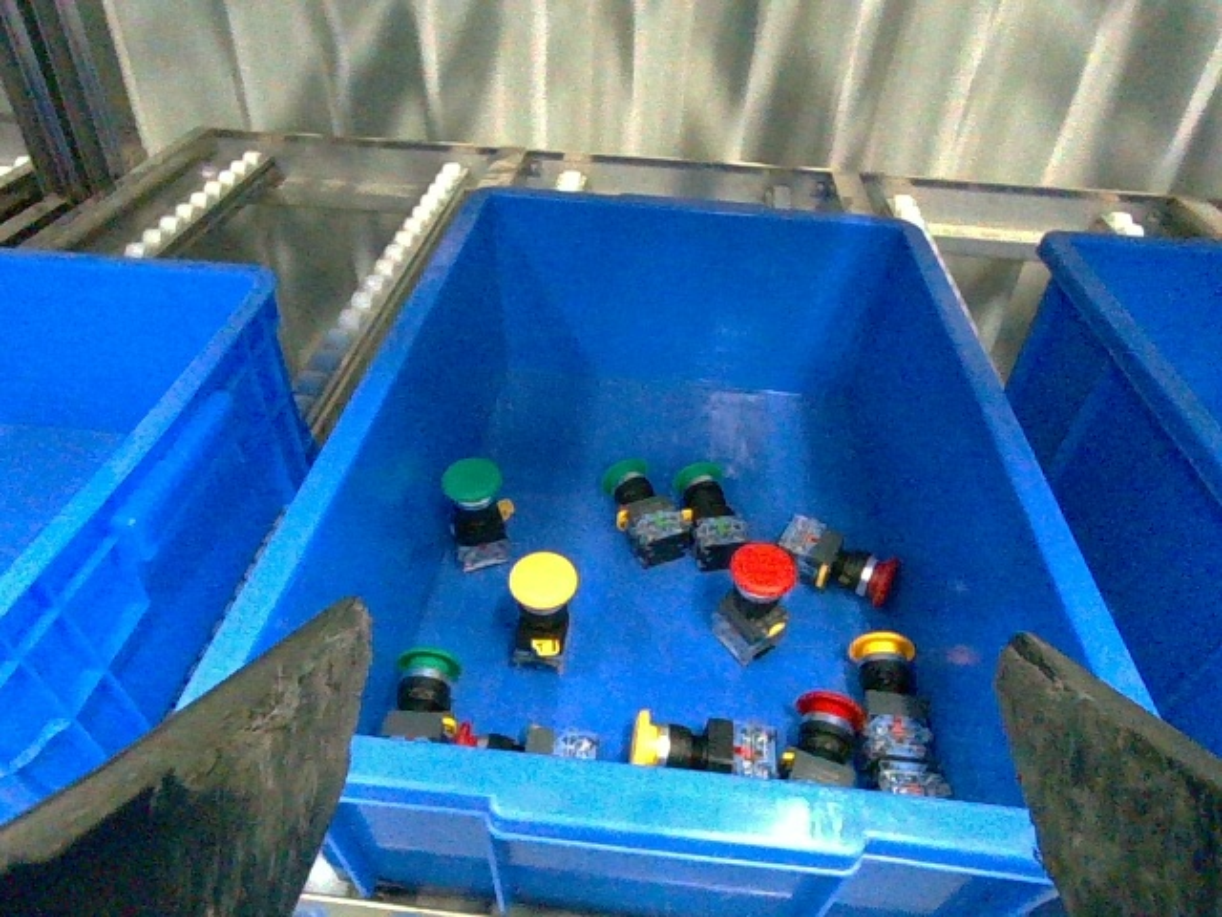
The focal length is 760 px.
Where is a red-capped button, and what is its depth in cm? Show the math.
Location: (762, 570)
Edge pixels: (730, 573), (797, 573)
Span in pixels = 797 − 730 = 67 px
True span ≈ 4.0 cm
Depth = focal length × true span ÷ span in pixels = 760 × 4.0 ÷ 67 = 45.4 cm
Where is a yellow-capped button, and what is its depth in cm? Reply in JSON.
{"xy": [545, 579], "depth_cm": 45.3}
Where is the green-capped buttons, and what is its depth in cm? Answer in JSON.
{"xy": [472, 484], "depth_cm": 51.1}
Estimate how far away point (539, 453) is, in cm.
64.9
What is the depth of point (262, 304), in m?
0.473
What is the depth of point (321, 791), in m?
0.087
